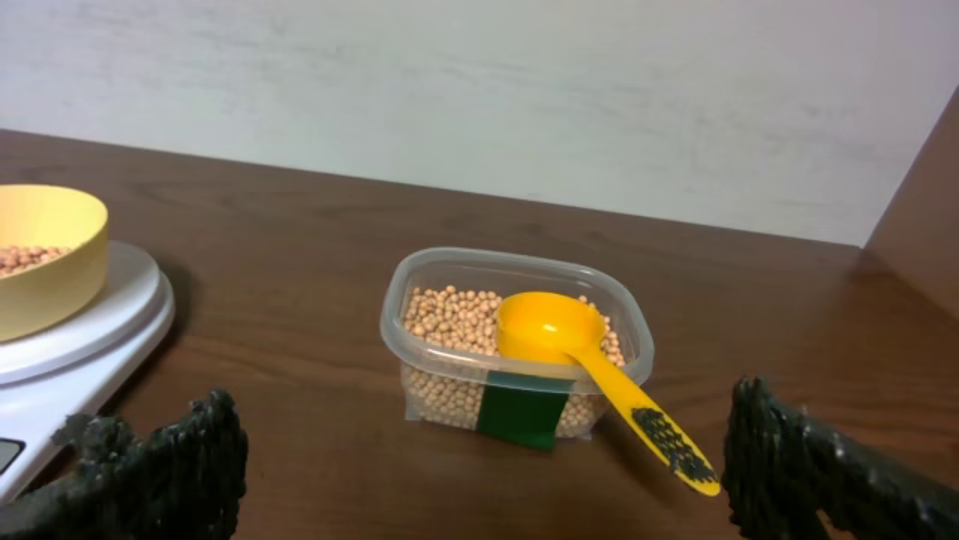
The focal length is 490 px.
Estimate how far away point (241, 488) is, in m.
0.10
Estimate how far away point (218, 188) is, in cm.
53.5
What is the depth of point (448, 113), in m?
0.57
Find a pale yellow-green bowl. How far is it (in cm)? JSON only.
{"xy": [51, 216], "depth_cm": 31.3}
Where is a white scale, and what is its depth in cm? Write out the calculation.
Pixel: (68, 365)
Edges: (30, 336), (103, 406)
Apparent size = √((103 - 30)² + (406 - 336)²) = 101 px
True size ≈ 5.5 cm
Distance from the camera = focal length · true size / apparent size = 490 · 5.5 / 101 = 26.7 cm
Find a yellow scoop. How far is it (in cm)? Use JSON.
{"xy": [550, 330], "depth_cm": 28.6}
